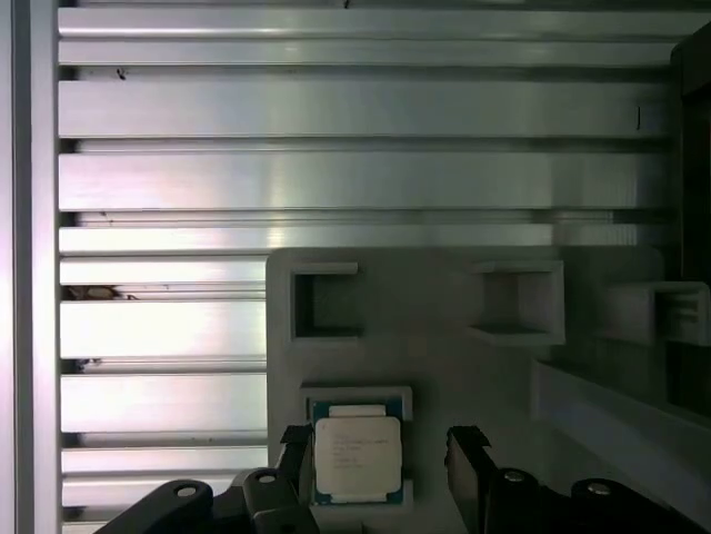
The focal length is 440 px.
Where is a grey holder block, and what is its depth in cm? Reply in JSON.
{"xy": [522, 310], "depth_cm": 22.9}
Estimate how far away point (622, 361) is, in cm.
23.6
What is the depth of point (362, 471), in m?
0.216
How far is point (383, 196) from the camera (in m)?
0.238
